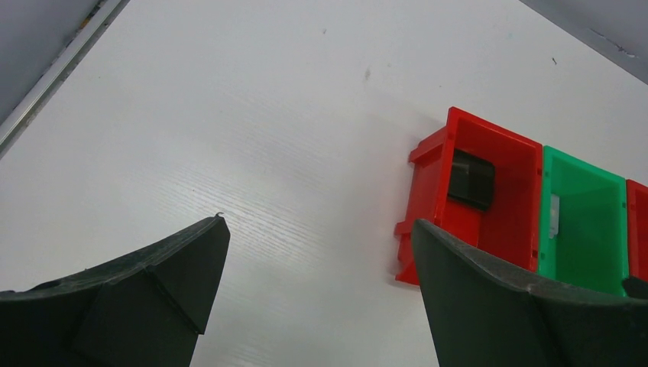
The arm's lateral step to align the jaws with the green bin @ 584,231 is 31 cm right.
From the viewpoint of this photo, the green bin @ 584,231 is 40 cm away.
